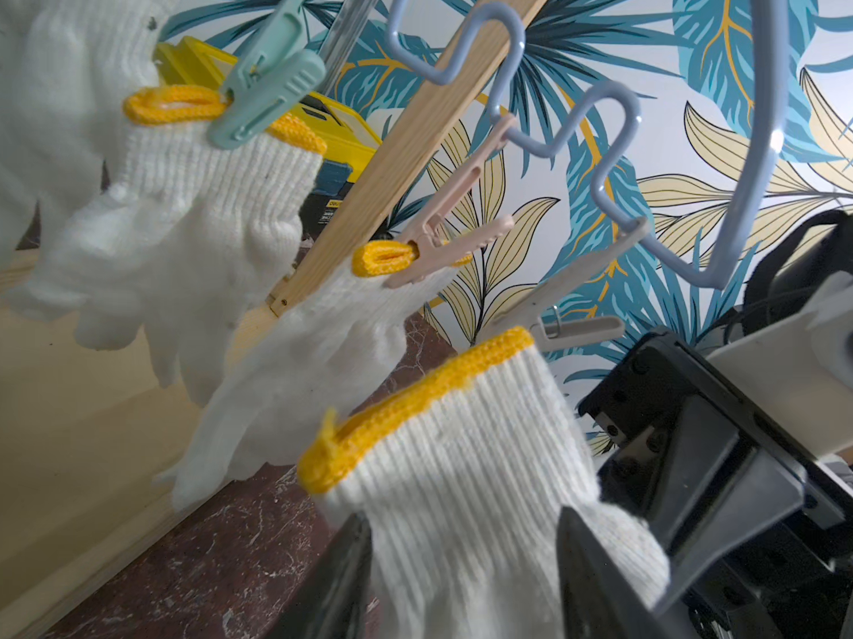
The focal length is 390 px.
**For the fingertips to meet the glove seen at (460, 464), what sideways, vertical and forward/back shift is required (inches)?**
Left: 0.0in; up: 0.3in; forward: 0.4in.

